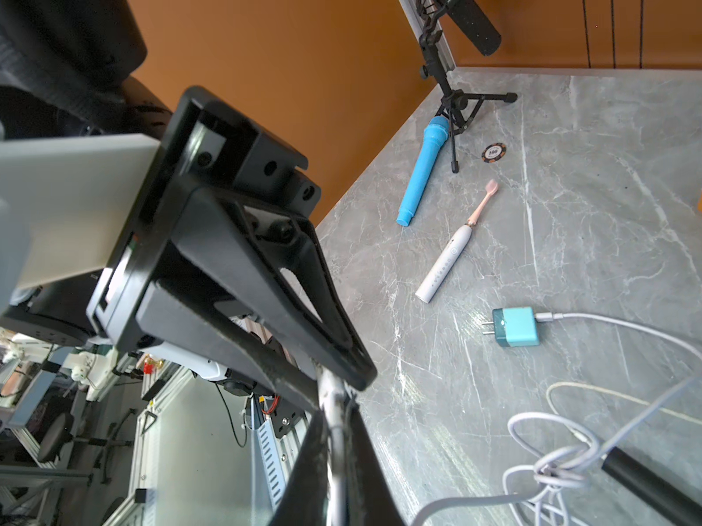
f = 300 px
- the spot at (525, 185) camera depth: 47.6 cm
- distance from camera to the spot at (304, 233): 13.6 cm
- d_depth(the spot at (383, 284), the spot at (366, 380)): 45.8 cm
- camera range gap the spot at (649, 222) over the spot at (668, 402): 7.0 cm
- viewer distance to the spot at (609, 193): 40.2 cm
